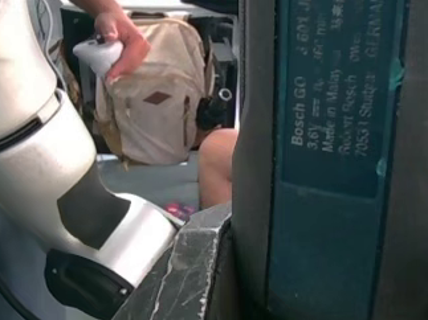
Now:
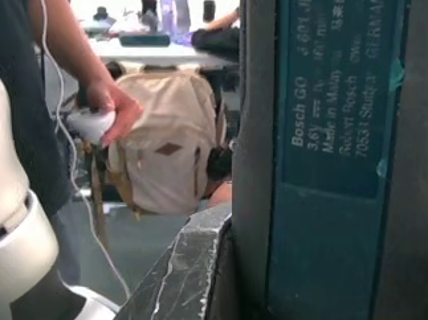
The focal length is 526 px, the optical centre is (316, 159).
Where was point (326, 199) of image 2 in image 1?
on the gripper
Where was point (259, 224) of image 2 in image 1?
on the gripper
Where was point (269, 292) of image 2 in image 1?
on the gripper
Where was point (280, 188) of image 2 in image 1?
on the gripper
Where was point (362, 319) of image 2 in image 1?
on the gripper
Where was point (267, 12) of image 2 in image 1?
on the gripper
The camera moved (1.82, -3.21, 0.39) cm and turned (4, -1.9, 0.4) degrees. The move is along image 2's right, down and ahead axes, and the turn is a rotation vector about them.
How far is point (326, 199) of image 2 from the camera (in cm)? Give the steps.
Same point in image 1: it moves with the camera, so can't triangulate
Estimated depth ~ 6.6 cm
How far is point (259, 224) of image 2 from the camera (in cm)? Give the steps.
Same point in image 1: it moves with the camera, so can't triangulate
Estimated depth ~ 7.1 cm
